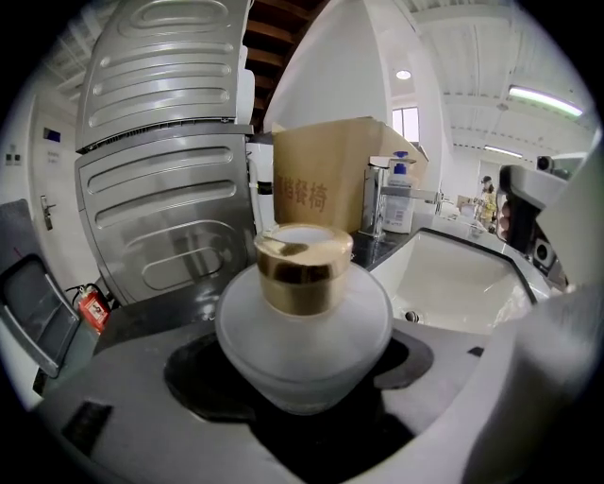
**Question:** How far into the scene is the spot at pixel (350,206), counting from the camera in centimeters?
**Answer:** Approximately 37.6 cm

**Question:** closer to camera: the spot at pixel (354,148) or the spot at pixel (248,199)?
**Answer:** The spot at pixel (354,148)

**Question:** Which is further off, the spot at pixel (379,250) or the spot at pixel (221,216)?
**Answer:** The spot at pixel (221,216)

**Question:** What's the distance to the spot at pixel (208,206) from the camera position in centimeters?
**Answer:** Approximately 35.0 cm

